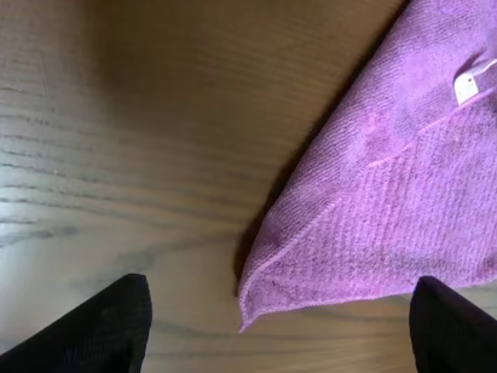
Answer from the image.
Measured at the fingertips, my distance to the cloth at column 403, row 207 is 8 in.
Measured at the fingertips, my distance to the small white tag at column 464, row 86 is 9 in.
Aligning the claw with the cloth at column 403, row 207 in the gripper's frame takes 4 in right and 3 in down.
